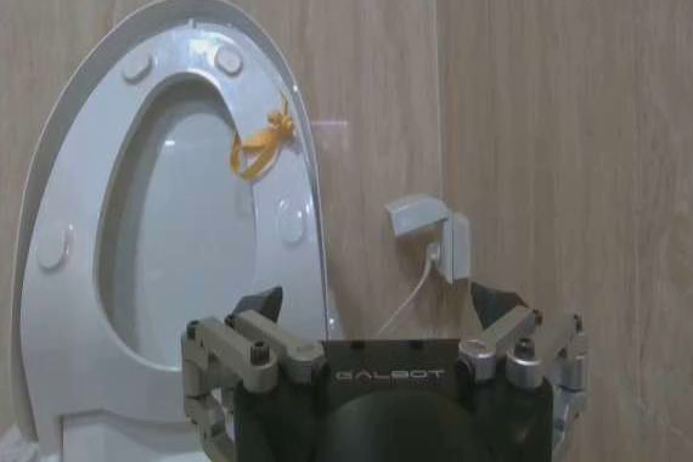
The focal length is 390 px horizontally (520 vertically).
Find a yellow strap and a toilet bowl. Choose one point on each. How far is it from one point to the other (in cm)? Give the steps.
Yellow strap: pixel (266, 141), depth ≈ 52.8 cm
Toilet bowl: pixel (145, 238), depth ≈ 54.4 cm
Gap across the image ≈ 20.3 cm
Depth gap = 54.4 − 52.8 = 1.6 cm
Straight-line distance = √(gap across the image² + depth gap²) = √(20.3² + 1.6²) = 20.4 cm
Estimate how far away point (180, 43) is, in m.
0.587
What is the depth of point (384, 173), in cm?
86.0
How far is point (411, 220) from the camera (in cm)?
74.2
